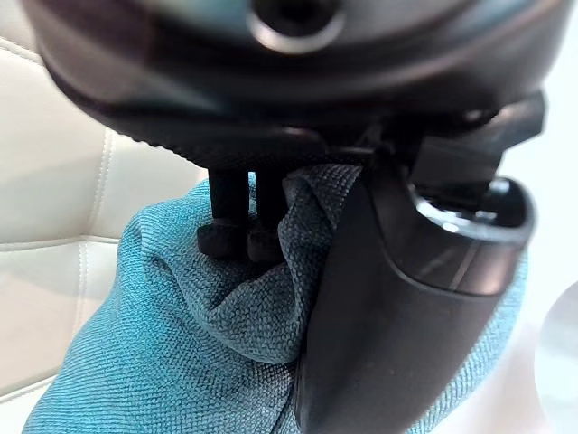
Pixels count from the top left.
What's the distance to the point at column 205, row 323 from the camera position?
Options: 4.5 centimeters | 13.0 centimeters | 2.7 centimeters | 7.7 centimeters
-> 7.7 centimeters
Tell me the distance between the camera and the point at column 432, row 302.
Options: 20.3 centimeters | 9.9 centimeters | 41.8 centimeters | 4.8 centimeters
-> 4.8 centimeters
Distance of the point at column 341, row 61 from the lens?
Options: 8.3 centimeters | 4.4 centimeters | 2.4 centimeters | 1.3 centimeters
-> 4.4 centimeters
